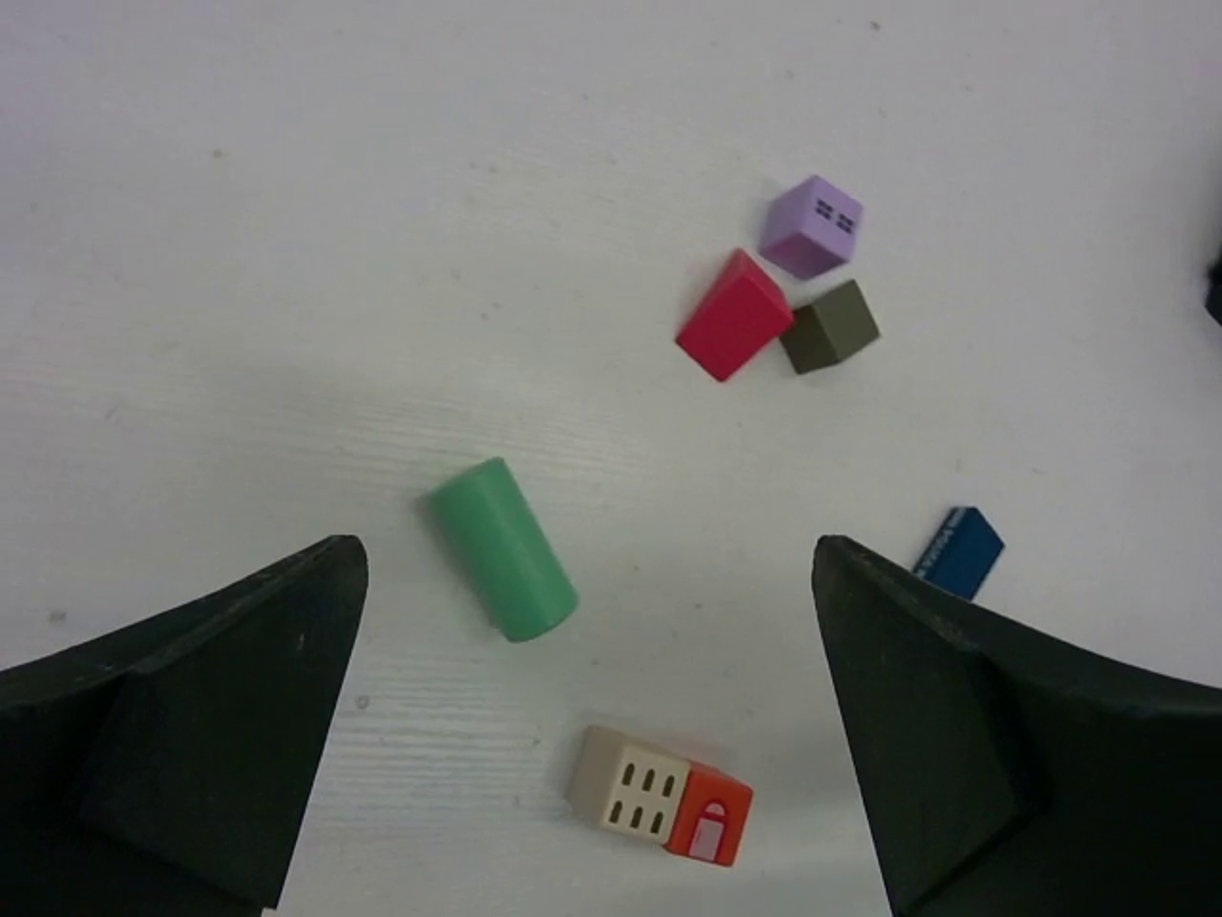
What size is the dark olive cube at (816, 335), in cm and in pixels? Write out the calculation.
Physical size: about 3.9 cm
Opposite edges: (786, 351), (868, 310)
Apparent size = sqrt((868 - 786)^2 + (351 - 310)^2) = 92 px
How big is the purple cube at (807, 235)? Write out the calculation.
Physical size: about 3.9 cm
Opposite edges: (788, 269), (836, 189)
Apparent size = sqrt((836 - 788)^2 + (269 - 189)^2) = 93 px
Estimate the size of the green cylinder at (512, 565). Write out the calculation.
Physical size: about 5.9 cm
Opposite edges: (461, 474), (548, 629)
Apparent size = sqrt((548 - 461)^2 + (629 - 474)^2) = 178 px
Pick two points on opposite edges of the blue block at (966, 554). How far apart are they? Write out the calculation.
Physical size: about 3.2 cm
Opposite edges: (935, 536), (989, 568)
Apparent size = sqrt((989 - 935)^2 + (568 - 536)^2) = 63 px
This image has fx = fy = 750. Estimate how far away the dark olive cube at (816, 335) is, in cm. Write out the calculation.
Depth = focal length * physical size / apparent size = 750 * 3.9 / 92 = 31.8 cm
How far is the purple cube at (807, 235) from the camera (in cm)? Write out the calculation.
Depth = focal length * physical size / apparent size = 750 * 3.9 / 93 = 31.5 cm
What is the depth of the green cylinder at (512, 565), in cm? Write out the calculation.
Depth = focal length * physical size / apparent size = 750 * 5.9 / 178 = 24.9 cm
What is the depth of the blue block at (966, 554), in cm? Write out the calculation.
Depth = focal length * physical size / apparent size = 750 * 3.2 / 63 = 38.1 cm
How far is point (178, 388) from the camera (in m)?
0.230
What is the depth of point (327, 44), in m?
0.259
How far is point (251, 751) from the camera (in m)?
0.106
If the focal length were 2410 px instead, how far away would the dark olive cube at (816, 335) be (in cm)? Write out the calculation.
Depth = focal length * physical size / apparent size = 2410 * 3.9 / 92 = 102.2 cm
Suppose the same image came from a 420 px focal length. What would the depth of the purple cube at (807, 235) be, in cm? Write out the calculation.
Depth = focal length * physical size / apparent size = 420 * 3.9 / 93 = 17.6 cm
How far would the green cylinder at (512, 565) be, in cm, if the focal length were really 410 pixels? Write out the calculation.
Depth = focal length * physical size / apparent size = 410 * 5.9 / 178 = 13.6 cm
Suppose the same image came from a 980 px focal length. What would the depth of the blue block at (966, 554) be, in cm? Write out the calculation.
Depth = focal length * physical size / apparent size = 980 * 3.2 / 63 = 49.8 cm
